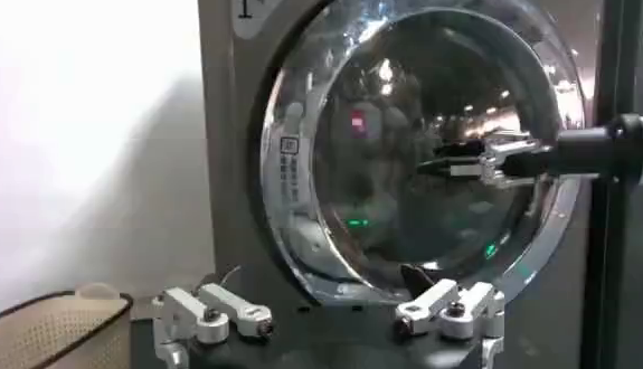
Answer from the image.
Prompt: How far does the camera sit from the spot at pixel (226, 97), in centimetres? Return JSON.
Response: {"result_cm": 55.2}

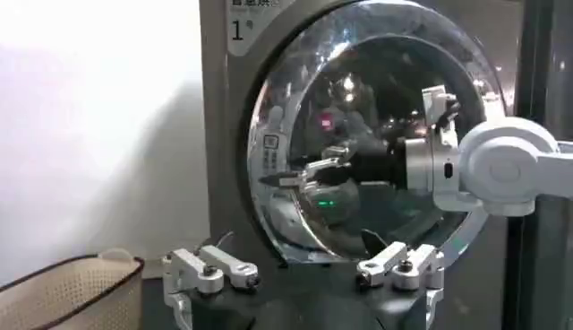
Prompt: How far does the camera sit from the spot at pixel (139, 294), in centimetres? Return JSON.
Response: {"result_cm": 83.2}

